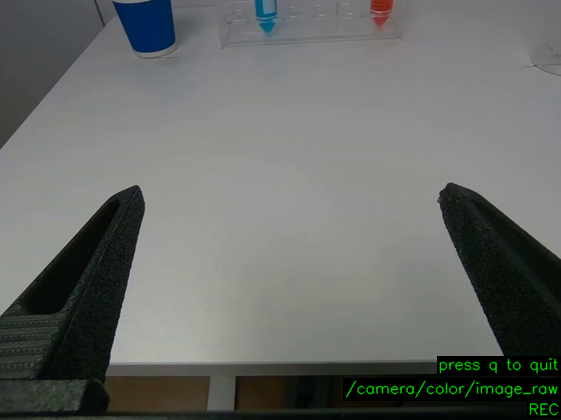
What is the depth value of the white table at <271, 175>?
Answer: 0.328 meters
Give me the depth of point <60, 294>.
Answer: 0.081 meters
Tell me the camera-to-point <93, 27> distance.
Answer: 0.679 meters
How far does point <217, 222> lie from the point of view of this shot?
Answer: 0.292 meters
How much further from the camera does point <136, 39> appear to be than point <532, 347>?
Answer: 0.398 meters
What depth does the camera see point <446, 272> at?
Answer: 0.253 meters
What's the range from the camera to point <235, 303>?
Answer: 0.243 meters
